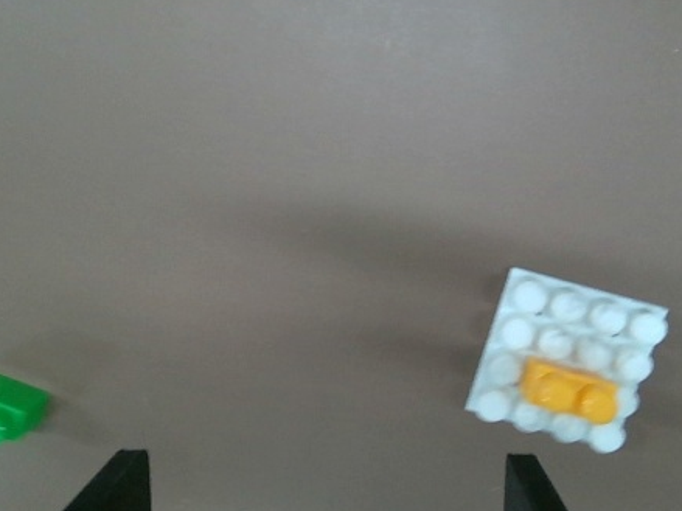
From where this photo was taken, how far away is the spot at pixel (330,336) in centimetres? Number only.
50.8

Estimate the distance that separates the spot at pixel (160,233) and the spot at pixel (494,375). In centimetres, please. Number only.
29.5

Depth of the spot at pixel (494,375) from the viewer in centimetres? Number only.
47.7

